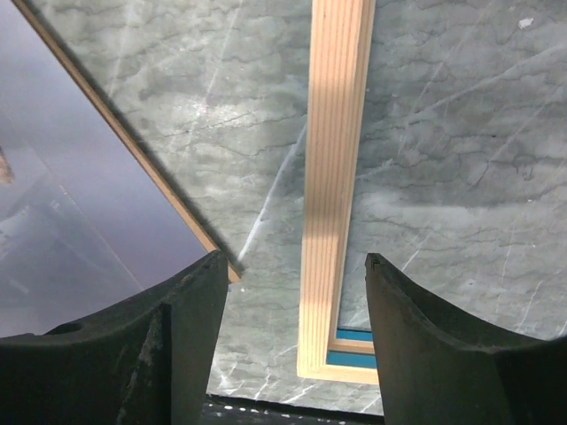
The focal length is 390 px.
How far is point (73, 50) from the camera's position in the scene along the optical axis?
0.152m

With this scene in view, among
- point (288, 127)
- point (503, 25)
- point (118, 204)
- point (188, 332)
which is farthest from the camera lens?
point (118, 204)

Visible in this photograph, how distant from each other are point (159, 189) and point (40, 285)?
0.372 ft

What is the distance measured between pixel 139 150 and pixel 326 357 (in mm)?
140

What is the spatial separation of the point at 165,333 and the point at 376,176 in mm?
110

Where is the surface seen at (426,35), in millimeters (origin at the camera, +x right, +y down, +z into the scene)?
(50, -62, 130)

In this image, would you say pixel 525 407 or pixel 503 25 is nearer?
pixel 525 407

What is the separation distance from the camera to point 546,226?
16.4 centimetres

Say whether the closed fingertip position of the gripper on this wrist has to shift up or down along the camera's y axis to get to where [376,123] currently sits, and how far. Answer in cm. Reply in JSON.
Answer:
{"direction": "up", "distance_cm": 5.3}

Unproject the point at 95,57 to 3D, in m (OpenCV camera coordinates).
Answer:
(-0.073, -0.060, 0.153)

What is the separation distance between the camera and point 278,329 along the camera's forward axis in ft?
0.746

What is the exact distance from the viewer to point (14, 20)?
0.147 m

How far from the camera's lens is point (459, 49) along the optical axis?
0.430 feet

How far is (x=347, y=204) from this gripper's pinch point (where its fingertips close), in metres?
0.036

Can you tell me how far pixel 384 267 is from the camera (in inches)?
4.68

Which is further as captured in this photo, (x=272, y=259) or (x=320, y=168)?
(x=272, y=259)

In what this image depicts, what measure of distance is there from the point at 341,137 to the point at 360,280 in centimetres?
9.0

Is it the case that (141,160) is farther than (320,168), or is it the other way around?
(141,160)

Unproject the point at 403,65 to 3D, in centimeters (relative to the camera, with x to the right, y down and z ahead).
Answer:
(4.4, -5.4, 13.7)

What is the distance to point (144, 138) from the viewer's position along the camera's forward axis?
170 mm

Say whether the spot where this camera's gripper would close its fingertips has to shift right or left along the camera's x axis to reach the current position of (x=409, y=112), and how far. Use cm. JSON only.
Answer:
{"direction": "right", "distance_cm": 4.4}

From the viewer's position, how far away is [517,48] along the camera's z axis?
5.03 inches

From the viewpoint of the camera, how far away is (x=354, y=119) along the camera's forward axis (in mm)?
139

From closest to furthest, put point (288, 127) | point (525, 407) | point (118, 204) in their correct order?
point (525, 407) < point (288, 127) < point (118, 204)

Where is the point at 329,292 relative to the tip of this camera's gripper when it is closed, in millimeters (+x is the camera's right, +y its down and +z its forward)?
(17, 19, 28)

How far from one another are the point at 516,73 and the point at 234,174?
11.8 cm
